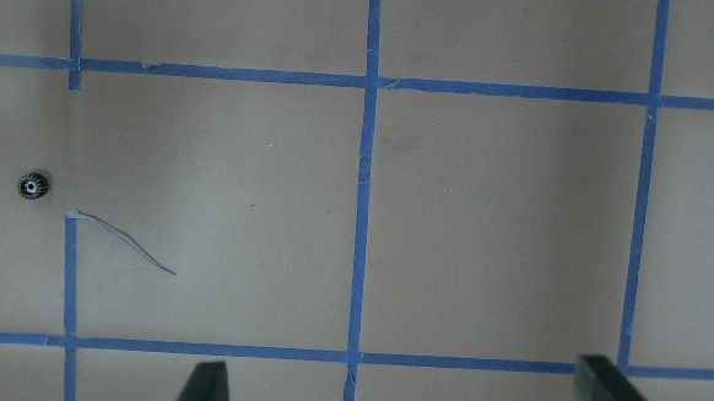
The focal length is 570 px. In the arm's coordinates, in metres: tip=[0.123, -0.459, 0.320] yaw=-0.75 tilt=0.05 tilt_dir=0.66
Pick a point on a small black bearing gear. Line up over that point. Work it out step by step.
Small black bearing gear: pixel (32, 184)
Where the gripper would land: (368, 217)
Offset right in the picture ≈ -0.280 m
Offset up in the picture ≈ 0.033 m
Picture right, in the arm's axes = (cos(yaw), sin(yaw)) = (cos(-0.75), sin(-0.75)) = (0.732, -0.682)
Picture up, in the arm's axes = (-sin(yaw), cos(yaw)) = (0.682, 0.732)
Move = offset right × picture right + offset up × picture up = -0.280 × (0.732, -0.682) + 0.033 × (0.682, 0.732) = (-0.182, 0.215) m
Goal = tip + move = (0.123, -0.459) + (-0.182, 0.215) = (-0.059, -0.244) m
Distance to move = √((-0.182)² + 0.215²) = 0.282 m
Lined up before moving (within 0.02 m)? 0.282 ≥ 0.02, so no
